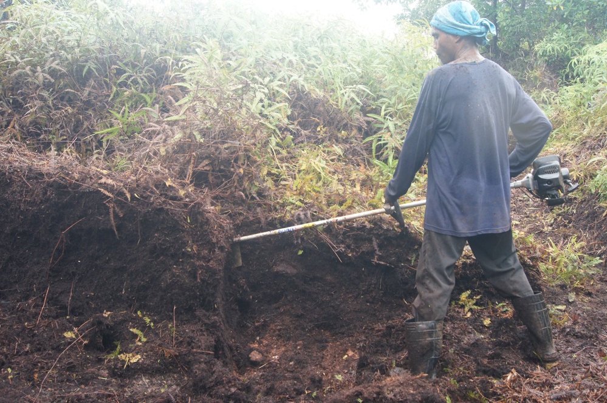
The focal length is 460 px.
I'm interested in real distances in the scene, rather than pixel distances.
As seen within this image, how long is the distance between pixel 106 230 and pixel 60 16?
109 inches

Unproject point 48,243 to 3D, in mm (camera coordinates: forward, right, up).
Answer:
(3191, -1763, -292)

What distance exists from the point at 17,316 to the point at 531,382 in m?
3.13

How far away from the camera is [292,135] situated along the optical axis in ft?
14.8

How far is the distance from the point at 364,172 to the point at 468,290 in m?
1.45

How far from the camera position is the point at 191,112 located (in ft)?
12.3

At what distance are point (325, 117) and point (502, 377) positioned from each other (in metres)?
2.93

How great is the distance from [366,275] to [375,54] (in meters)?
3.00

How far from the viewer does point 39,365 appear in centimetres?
271

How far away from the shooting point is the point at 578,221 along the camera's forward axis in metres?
4.46

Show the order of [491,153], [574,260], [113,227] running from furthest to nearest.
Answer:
1. [574,260]
2. [113,227]
3. [491,153]

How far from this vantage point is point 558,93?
671 centimetres

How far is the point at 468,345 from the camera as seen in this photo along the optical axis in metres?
2.94

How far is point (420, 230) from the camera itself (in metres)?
3.51

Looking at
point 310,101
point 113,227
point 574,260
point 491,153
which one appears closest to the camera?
point 491,153

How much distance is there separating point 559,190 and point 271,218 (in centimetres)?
200

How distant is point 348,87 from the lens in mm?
4828

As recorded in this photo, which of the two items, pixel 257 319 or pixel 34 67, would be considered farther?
pixel 34 67

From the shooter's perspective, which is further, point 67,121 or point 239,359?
point 67,121

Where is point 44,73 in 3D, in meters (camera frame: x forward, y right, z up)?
(4.19, -2.36, 1.16)

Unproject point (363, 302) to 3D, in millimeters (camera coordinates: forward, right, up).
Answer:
(3463, 452, -760)

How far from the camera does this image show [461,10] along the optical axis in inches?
103
